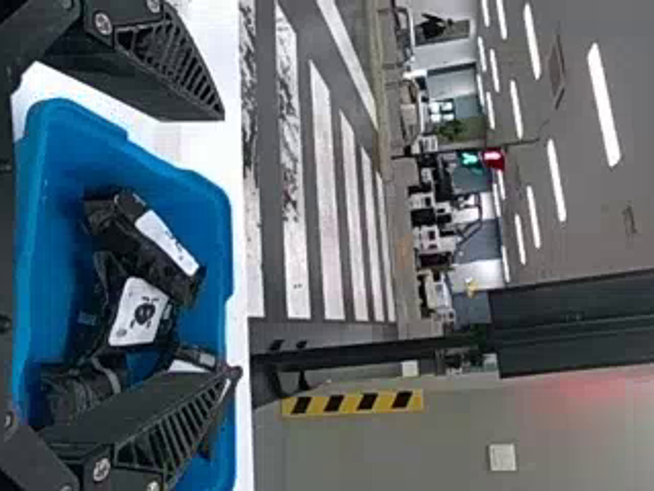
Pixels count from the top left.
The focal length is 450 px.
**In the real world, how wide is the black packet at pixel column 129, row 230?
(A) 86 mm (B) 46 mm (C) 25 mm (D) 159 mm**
B

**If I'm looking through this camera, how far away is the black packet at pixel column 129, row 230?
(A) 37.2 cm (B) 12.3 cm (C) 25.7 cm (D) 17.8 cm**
A

